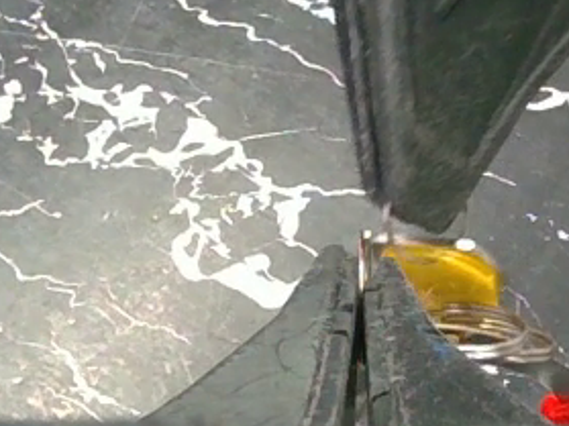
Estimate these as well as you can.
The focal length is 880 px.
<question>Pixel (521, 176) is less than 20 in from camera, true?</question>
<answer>Yes.</answer>
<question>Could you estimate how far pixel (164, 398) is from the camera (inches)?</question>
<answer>Its depth is about 11.4 in.</answer>
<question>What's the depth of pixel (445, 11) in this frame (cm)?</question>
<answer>The depth is 13.6 cm.</answer>
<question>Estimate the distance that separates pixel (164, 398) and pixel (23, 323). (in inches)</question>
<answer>Best guess: 2.2 in.</answer>
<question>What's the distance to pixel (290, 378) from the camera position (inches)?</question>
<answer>I'd estimate 3.5 in.</answer>
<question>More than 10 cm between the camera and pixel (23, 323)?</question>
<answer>Yes.</answer>
